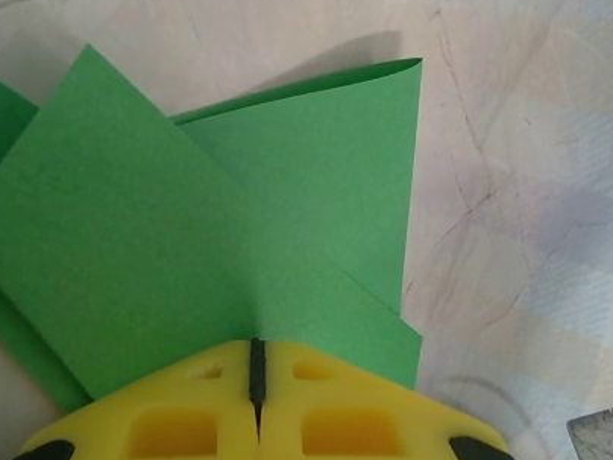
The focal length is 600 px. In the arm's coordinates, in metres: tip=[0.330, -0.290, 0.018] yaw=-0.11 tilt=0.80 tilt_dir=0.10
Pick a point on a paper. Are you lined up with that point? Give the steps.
Paper: pixel (201, 223)
Going straight down, the gripper lands at: (243, 366)
Gap right in the image: about -0.011 m
Gap up in the image: about 0.030 m
Image right, in the arm's axes = (cos(yaw), sin(yaw)) = (cos(-0.11), sin(-0.11)) = (0.994, -0.110)
Image up, in the arm's axes = (-sin(yaw), cos(yaw)) = (0.110, 0.994)
Move = gap right * image right + gap up * image up = -0.011 * (0.994, -0.110) + 0.030 * (0.110, 0.994) = (-0.008, 0.031) m
Target = tip + move = (0.330, -0.290) + (-0.008, 0.031) = (0.322, -0.259) m
Distance to move = sqrt((-0.008)^2 + 0.031^2) = 0.032 m
Lined up (within 0.02 m)? 0.032 >= 0.02, so no
